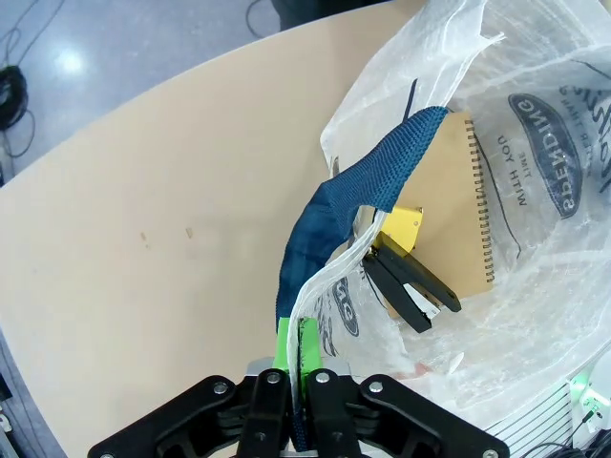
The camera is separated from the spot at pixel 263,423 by 8.1cm.
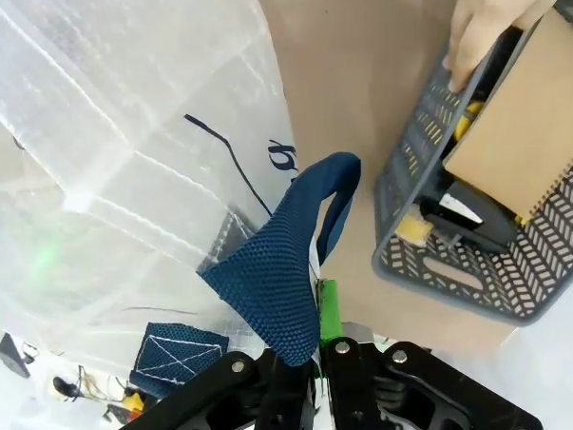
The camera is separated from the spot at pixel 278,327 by 9.0cm.
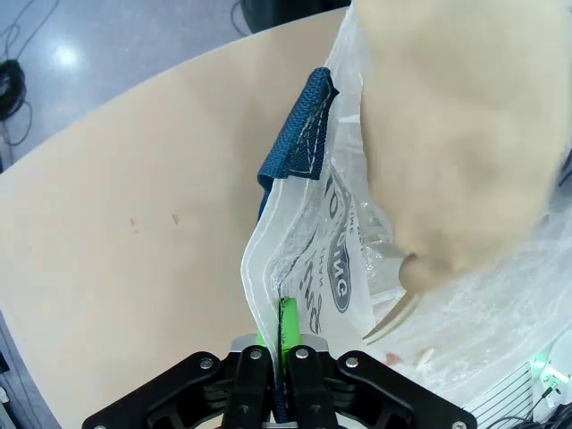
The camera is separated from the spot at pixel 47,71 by 114.0cm.
